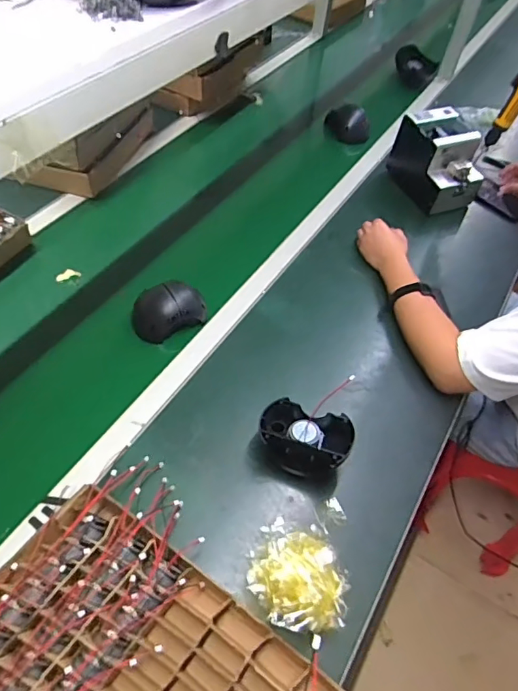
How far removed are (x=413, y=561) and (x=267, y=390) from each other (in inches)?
33.57

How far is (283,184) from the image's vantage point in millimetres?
1913

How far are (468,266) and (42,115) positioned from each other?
3.190ft

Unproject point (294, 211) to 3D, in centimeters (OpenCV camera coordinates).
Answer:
(12.4, -46.7, 178.2)

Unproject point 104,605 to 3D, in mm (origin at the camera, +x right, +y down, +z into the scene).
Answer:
(-176, 295, 580)

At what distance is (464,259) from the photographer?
44.88 inches

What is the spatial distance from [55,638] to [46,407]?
1.161 feet

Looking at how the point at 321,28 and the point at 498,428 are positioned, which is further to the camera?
the point at 321,28

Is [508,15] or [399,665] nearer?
[399,665]

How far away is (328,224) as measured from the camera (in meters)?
1.09

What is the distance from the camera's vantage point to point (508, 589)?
1380 mm

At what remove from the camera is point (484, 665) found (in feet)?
4.28

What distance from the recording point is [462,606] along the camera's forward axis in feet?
4.48

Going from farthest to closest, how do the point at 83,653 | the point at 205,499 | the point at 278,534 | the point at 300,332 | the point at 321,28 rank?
1. the point at 321,28
2. the point at 300,332
3. the point at 205,499
4. the point at 278,534
5. the point at 83,653

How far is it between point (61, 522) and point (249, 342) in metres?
0.41

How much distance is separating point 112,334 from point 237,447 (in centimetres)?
31.0

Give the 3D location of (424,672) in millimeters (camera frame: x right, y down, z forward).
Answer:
(412, 814, 1274)

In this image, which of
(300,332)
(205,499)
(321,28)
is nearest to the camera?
(205,499)

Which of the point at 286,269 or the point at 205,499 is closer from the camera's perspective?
the point at 205,499

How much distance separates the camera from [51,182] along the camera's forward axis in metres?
1.01

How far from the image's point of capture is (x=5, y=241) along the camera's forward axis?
922mm

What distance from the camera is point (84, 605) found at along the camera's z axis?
57.8 centimetres

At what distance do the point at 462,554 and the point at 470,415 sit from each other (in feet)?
1.76
